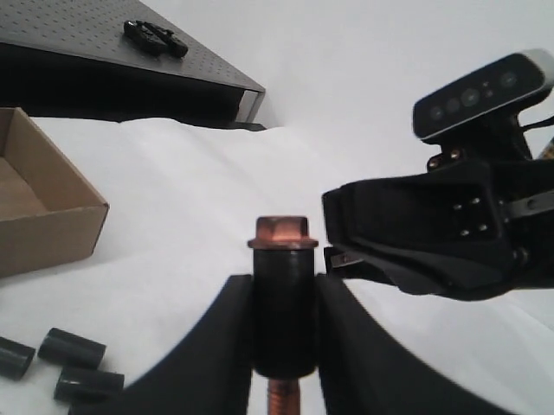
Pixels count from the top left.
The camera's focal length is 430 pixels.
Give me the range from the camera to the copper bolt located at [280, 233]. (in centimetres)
11.0 cm.
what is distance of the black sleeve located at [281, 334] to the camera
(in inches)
4.1 in.
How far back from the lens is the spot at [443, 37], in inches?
25.6 in.
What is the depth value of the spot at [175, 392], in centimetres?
6.6 cm.
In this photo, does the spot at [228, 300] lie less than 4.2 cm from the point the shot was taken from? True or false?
False.
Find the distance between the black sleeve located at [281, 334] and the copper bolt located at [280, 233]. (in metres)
0.024 m.
